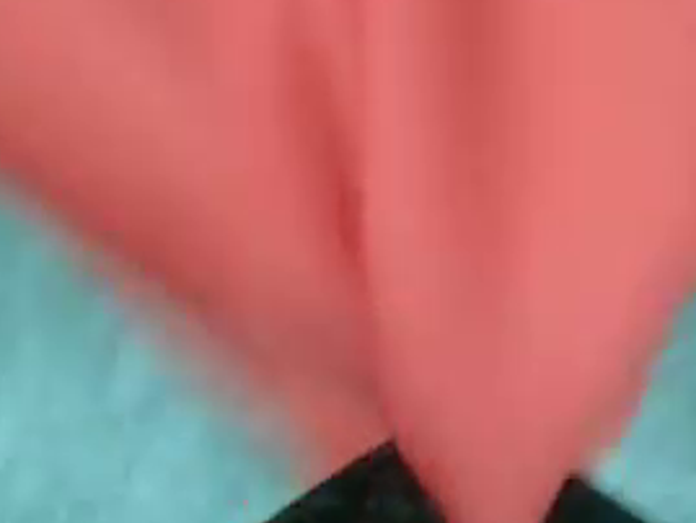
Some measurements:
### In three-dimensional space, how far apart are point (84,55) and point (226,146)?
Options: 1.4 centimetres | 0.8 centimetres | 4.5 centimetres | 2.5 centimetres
2.5 centimetres

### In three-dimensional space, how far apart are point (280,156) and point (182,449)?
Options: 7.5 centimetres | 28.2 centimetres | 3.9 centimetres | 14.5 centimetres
7.5 centimetres

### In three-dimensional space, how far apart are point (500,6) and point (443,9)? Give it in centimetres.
0.9 centimetres

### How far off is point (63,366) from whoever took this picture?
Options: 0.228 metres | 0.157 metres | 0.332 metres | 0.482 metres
0.228 metres

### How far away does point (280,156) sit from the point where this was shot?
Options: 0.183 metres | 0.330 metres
0.183 metres

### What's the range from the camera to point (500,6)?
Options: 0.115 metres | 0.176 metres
0.176 metres

